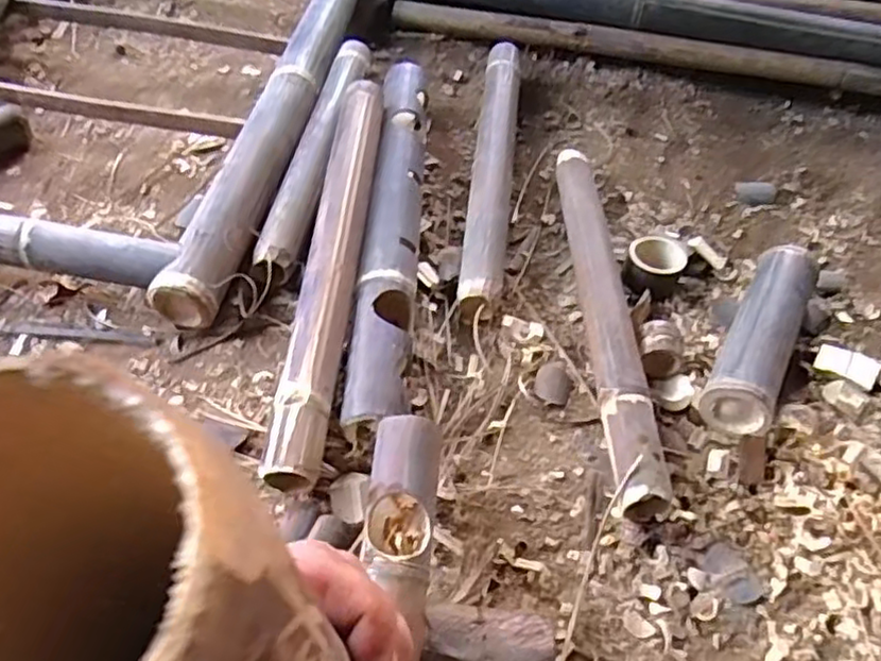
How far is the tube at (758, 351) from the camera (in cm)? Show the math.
Opposite edges: (796, 245), (725, 434)
Actual size ~ 24.3 cm
Size in pixels = sqrt((796 - 725)**2 + (434 - 245)**2) = 202 px
Focal length ~ 720 px
Distance = focal length * actual size / size in pixels = 720 * 24.3 / 202 = 86.6 cm
